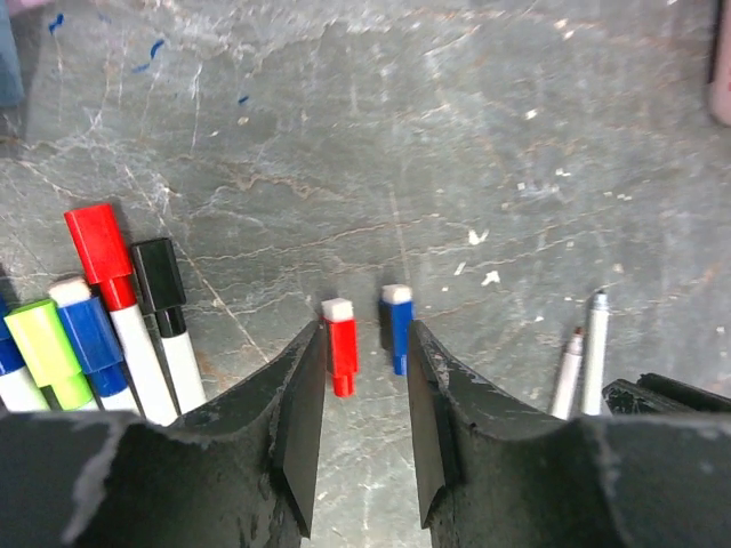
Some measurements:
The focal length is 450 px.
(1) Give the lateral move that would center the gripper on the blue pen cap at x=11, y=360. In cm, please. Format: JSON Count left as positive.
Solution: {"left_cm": 10.5}
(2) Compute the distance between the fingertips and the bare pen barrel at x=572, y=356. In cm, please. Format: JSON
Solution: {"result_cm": 17.7}
